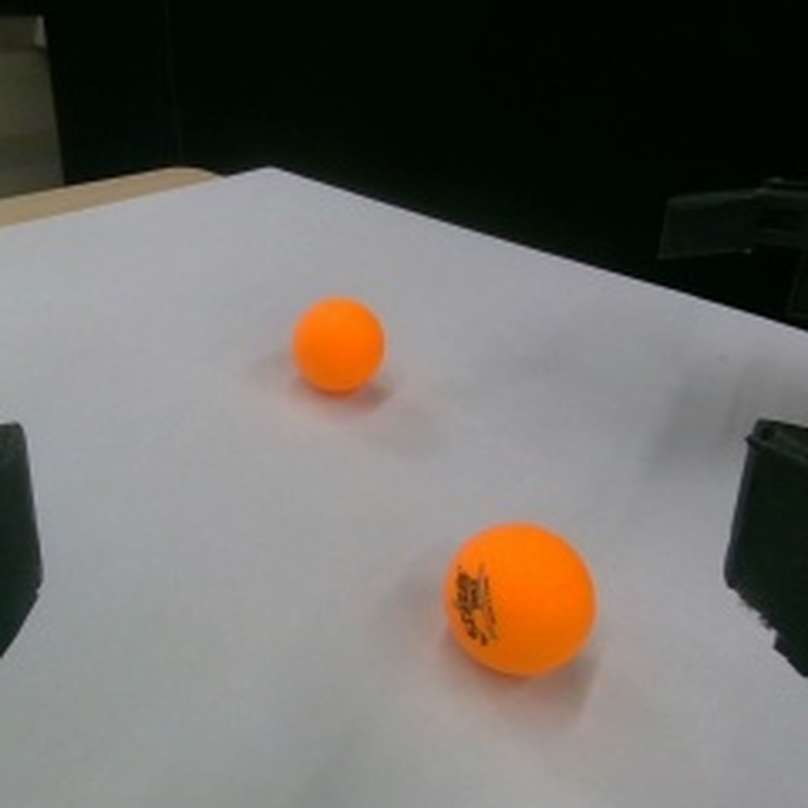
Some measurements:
60 mm of clearance, enough for the orange ball located at (516, 594)? yes
What depth would a depth sensor at the camera report for the orange ball located at (516, 594)? Report lengths in mm. 182 mm
